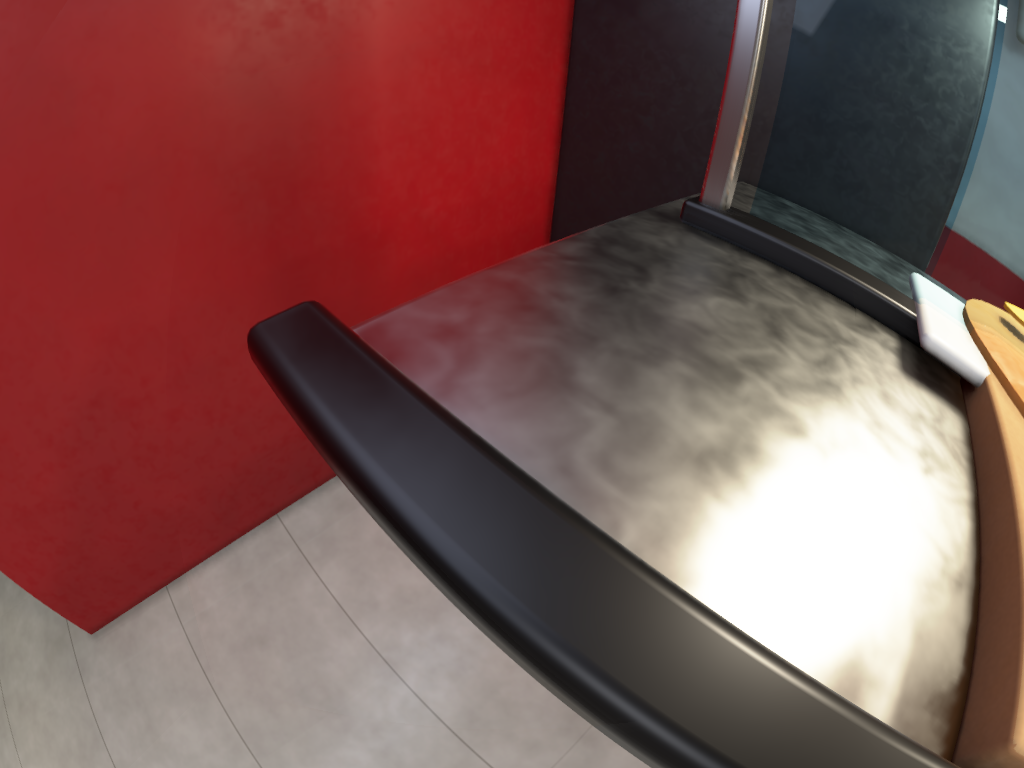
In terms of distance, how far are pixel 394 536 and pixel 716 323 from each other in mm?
350

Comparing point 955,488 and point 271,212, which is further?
point 271,212

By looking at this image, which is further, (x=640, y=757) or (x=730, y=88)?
(x=730, y=88)

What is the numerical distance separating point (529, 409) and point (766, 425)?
180 mm

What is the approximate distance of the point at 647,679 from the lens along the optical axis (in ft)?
0.43

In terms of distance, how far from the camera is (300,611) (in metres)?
0.97

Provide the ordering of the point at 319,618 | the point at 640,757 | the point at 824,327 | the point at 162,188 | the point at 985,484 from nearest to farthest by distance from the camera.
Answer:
the point at 640,757
the point at 985,484
the point at 824,327
the point at 162,188
the point at 319,618

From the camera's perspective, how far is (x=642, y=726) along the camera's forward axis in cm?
12.0

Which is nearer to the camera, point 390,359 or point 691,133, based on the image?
point 390,359

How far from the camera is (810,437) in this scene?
11.20 inches

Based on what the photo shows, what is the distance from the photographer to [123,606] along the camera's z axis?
82.1 centimetres

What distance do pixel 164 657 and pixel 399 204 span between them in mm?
1398

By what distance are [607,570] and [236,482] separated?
1.18 meters

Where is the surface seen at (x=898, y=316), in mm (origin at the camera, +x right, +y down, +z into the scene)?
(510, -89, 418)

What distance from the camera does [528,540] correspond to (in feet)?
0.58

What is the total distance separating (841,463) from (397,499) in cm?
31.1

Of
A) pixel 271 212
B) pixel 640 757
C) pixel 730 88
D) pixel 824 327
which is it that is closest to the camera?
pixel 640 757

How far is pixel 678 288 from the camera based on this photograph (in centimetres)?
44.0

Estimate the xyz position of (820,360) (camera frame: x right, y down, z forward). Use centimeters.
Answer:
(30.7, -2.3, 36.4)

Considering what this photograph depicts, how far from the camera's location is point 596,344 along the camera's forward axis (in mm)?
352

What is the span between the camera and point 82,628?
705 mm

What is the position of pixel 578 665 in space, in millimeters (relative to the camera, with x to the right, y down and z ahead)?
(24, 104, 138)

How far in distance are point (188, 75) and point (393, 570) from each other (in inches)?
48.94
